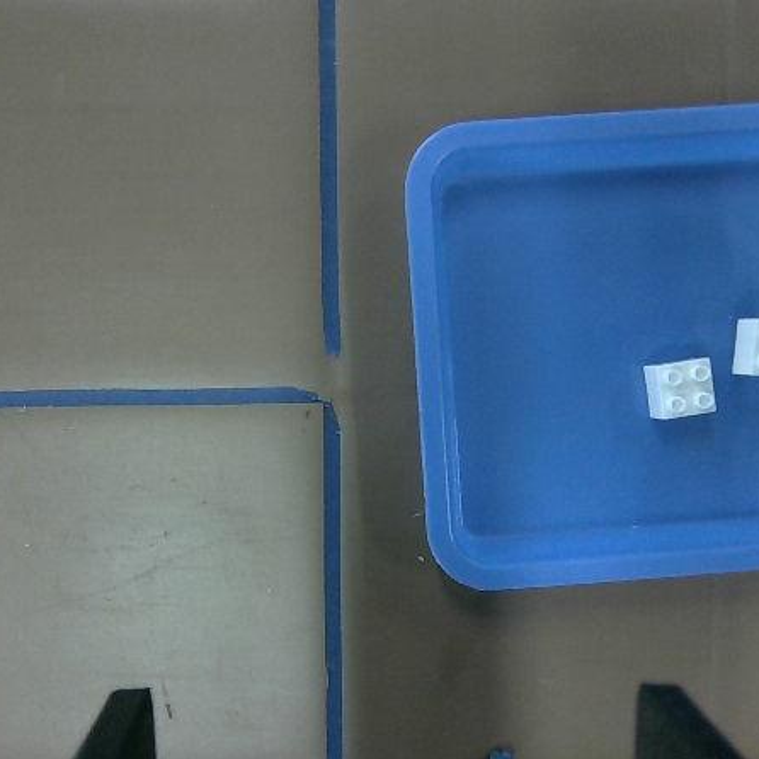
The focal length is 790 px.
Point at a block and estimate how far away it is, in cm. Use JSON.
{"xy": [679, 387], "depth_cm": 46.0}
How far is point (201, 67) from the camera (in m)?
0.47
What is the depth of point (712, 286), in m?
0.48
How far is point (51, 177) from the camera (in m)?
0.47
